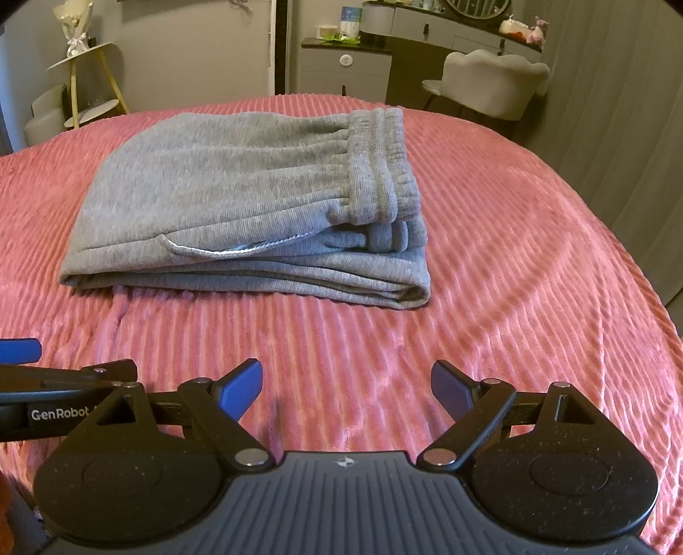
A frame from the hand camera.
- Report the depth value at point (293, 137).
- 30.2cm.
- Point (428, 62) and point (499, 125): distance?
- 49.8cm.
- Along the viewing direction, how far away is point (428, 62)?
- 123.1cm.
